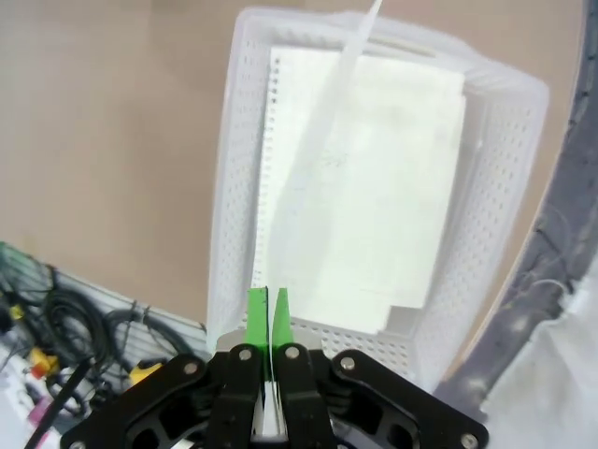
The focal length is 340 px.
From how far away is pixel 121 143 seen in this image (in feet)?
1.004

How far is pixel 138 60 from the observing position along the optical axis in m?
0.271

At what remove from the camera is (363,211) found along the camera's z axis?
0.954ft

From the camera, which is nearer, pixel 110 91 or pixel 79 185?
pixel 110 91

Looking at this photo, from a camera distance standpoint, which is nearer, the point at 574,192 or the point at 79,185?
the point at 79,185

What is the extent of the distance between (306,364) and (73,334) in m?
0.800

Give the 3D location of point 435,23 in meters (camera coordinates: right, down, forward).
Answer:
(0.112, -0.171, 0.227)

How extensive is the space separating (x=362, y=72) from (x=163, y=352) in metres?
0.608

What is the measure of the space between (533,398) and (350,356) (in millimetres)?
1531

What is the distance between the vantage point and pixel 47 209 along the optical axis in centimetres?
35.5

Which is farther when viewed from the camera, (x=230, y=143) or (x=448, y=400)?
(x=448, y=400)

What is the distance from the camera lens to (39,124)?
31.1 centimetres

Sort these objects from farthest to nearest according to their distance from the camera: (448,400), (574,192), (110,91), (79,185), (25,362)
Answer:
(448,400) → (574,192) → (25,362) → (79,185) → (110,91)

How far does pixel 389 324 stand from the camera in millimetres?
329

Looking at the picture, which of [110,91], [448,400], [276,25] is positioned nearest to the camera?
[276,25]

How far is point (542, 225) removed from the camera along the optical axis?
3.710ft

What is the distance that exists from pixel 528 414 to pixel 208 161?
5.086 ft

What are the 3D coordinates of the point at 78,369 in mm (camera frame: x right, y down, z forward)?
(-447, 277, 537)

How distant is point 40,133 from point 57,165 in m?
0.050

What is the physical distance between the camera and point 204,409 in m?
0.094

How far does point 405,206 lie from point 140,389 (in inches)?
9.92

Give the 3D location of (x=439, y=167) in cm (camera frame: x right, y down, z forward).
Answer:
(11.8, -5.4, 26.7)

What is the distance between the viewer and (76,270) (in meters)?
0.384
